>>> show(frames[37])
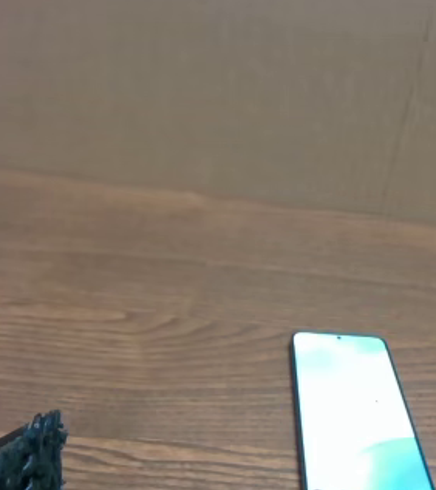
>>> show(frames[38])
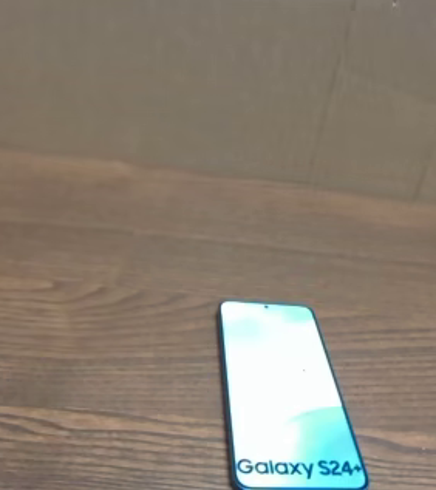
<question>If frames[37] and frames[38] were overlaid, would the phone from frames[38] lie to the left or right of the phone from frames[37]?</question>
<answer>left</answer>
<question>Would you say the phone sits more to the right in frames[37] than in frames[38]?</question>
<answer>yes</answer>
